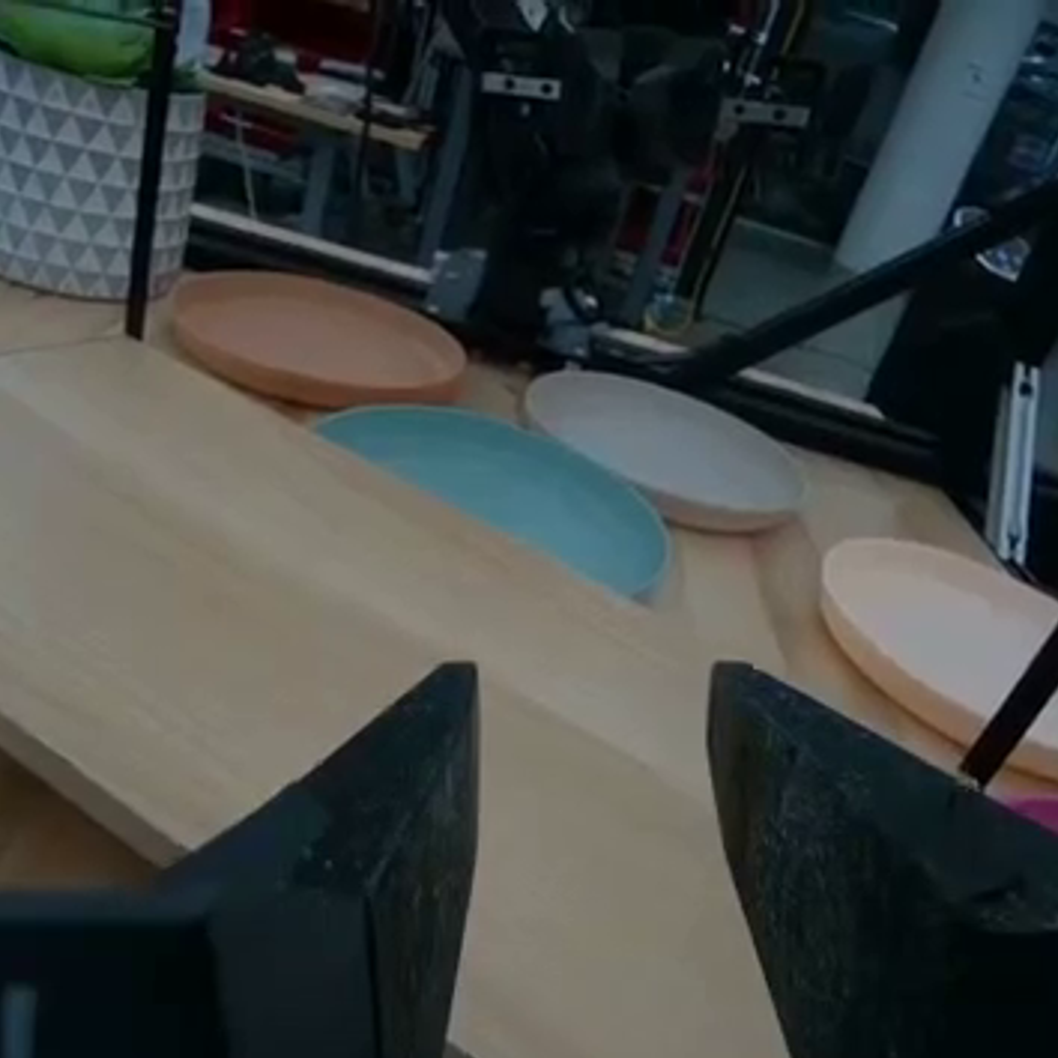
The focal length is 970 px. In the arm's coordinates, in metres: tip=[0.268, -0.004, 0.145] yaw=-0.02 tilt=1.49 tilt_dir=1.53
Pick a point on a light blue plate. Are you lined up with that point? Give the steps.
Light blue plate: at (509, 476)
Spot straight below the gripper: below the picture
Error right in the picture ≈ 0.017 m
Error up in the picture ≈ 0.412 m
Picture right, in the arm's axes = (cos(yaw), sin(yaw)) = (cos(-0.02), sin(-0.02)) = (1.000, -0.020)
Picture up, in the arm's axes = (-sin(yaw), cos(yaw)) = (0.020, 1.000)
Move = error right × picture right + error up × picture up = 0.017 × (1.000, -0.020) + 0.412 × (0.020, 1.000) = (0.025, 0.412) m
New position = tip + move = (0.268, -0.004) + (0.025, 0.412) = (0.293, 0.408) m
Distance to move = √(0.025² + 0.412²) = 0.413 m
Lined up (within 0.02 m)? 0.413 ≥ 0.02, so no
